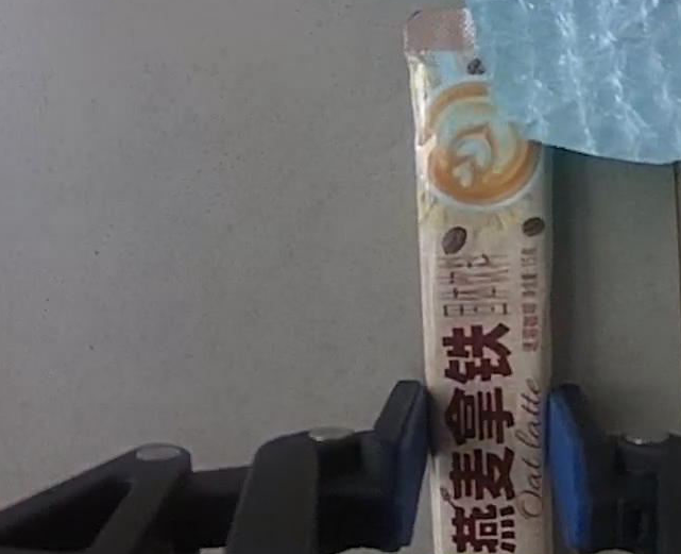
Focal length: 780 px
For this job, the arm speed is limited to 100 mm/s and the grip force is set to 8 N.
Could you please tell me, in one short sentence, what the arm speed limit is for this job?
The arm speed limit is 100 mm/s.
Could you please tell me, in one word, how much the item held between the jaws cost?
Unknown
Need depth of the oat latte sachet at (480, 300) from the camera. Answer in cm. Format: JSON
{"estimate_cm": 13.5}
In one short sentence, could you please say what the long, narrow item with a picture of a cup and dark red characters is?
It is a stick sachet of oat latte.
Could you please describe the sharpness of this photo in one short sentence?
The photo is somewhat soft and grainy, though the large printed characters are still legible.
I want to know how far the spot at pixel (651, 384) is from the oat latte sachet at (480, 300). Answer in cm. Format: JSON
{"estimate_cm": 5.6}
